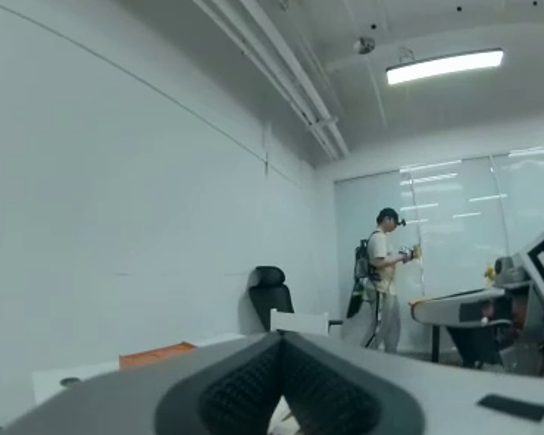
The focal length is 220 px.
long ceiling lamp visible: Yep
